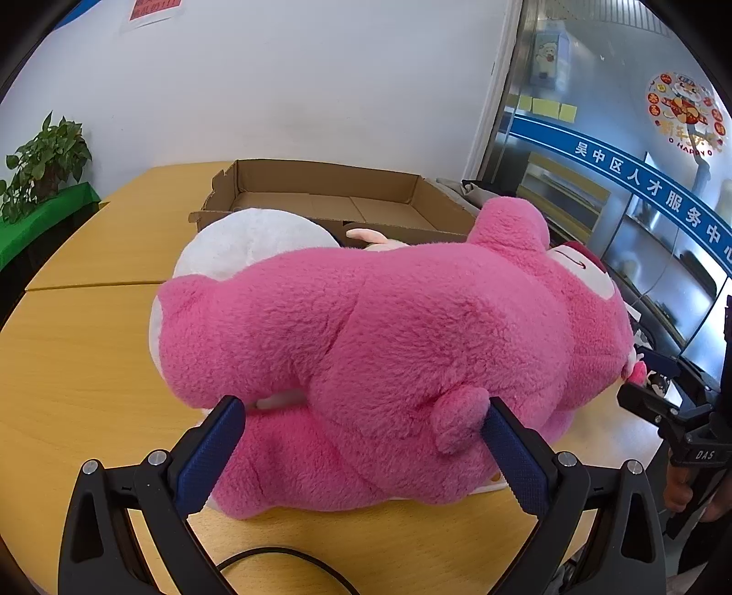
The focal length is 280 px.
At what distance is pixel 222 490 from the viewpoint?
12.2cm

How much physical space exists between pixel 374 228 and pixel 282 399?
0.231 metres

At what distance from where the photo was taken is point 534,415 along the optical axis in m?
0.124

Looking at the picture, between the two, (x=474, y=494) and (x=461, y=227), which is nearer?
(x=474, y=494)

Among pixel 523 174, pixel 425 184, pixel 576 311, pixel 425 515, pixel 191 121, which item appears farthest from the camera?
pixel 523 174

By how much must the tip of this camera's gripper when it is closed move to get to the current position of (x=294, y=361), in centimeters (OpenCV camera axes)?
(-3.2, -1.3, 0.1)

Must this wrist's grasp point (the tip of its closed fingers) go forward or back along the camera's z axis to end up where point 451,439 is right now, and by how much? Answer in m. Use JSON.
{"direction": "back", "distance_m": 0.024}

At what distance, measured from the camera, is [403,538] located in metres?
0.156

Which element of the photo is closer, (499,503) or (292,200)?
(499,503)

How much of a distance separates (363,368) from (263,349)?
0.158 ft

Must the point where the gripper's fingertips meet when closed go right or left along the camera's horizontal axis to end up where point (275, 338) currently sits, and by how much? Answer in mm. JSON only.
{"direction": "left", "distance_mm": 40}

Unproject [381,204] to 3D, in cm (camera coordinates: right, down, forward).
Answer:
(4.8, -27.4, 65.3)

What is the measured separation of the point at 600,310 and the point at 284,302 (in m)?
0.206

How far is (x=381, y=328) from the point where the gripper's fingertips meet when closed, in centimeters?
3.3

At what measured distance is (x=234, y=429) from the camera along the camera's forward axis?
98 millimetres

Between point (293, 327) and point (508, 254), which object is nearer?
point (293, 327)

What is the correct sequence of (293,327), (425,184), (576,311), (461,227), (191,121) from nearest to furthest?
(293,327), (576,311), (461,227), (425,184), (191,121)

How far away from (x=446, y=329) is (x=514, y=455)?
0.188ft

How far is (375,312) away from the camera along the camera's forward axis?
0.390ft

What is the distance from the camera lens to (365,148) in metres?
0.950

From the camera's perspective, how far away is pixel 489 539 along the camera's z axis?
0.512 feet

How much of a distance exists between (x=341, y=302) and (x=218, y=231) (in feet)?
0.453

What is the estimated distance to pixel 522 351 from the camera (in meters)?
0.115

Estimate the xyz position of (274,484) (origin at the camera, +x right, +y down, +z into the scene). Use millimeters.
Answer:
(-49, 93, 131)

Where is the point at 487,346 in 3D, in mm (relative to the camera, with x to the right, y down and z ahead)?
(53, 13, 111)

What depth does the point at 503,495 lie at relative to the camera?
188mm

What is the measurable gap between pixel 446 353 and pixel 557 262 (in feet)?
0.436
